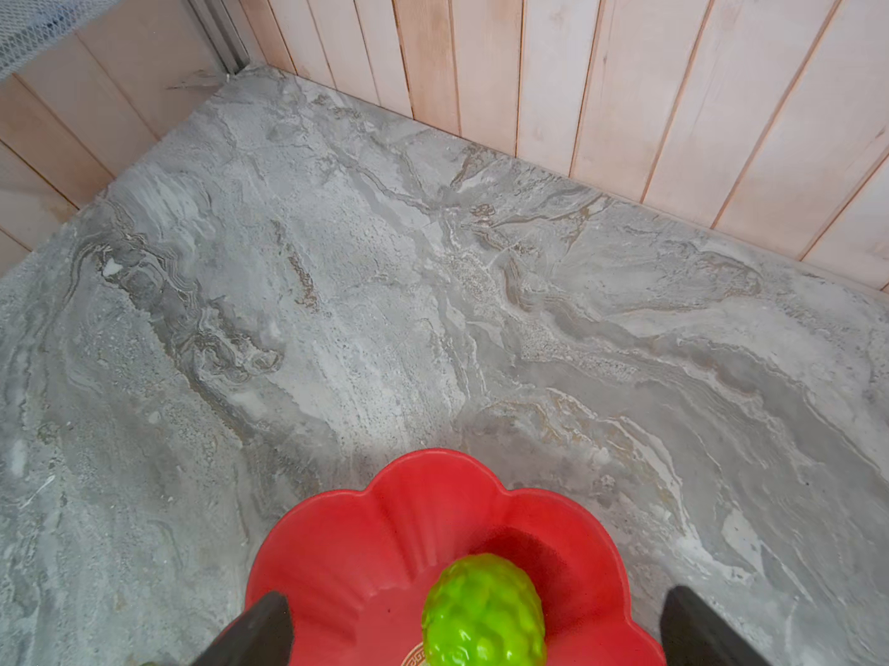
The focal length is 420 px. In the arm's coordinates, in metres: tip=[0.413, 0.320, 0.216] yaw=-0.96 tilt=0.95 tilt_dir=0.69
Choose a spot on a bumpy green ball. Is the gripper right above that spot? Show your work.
Bumpy green ball: pixel (484, 635)
Spot straight below the gripper: (494, 608)
Gap right in the image: about -0.005 m
Gap up in the image: about -0.011 m
Image right, in the arm's axes = (cos(yaw), sin(yaw)) = (cos(-0.96), sin(-0.96)) = (0.574, -0.819)
Image up, in the arm's axes = (-sin(yaw), cos(yaw)) = (0.819, 0.574)
Move = gap right * image right + gap up * image up = -0.005 * (0.574, -0.819) + (-0.011) * (0.819, 0.574) = (-0.012, -0.002) m
Target = tip + move = (0.413, 0.320) + (-0.012, -0.002) = (0.401, 0.318) m
Distance to move = sqrt((-0.012)^2 + (-0.002)^2) = 0.012 m
Lined up (within 0.02 m)? 0.012 < 0.02, so yes
